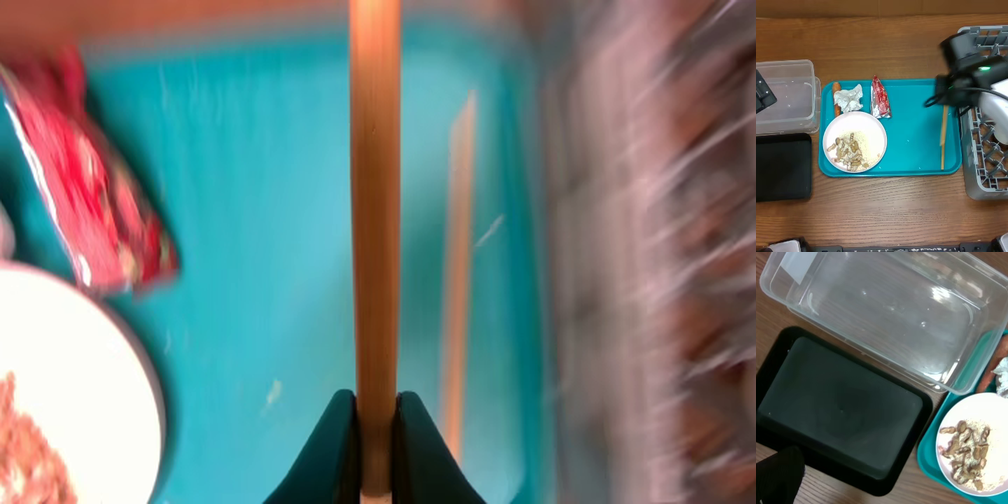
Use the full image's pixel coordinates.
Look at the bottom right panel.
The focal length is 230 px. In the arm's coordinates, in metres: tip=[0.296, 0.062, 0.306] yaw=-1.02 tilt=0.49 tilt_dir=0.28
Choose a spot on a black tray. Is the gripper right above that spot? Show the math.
Black tray: at (834, 413)
Going straight down, the gripper lands at: (886, 400)
Error right in the picture ≈ -0.089 m
Error up in the picture ≈ -0.022 m
Picture right, in the arm's axes = (cos(yaw), sin(yaw)) = (cos(-1.02), sin(-1.02)) = (0.523, -0.852)
Picture up, in the arm's axes = (-sin(yaw), cos(yaw)) = (0.852, 0.523)
Move = error right × picture right + error up × picture up = -0.089 × (0.523, -0.852) + (-0.022) × (0.852, 0.523) = (-0.065, 0.064) m
Goal = tip + move = (0.296, 0.062) + (-0.065, 0.064) = (0.231, 0.126) m
Distance to move = √((-0.065)² + 0.064²) = 0.091 m
Lined up (within 0.02 m)? 0.091 ≥ 0.02, so no
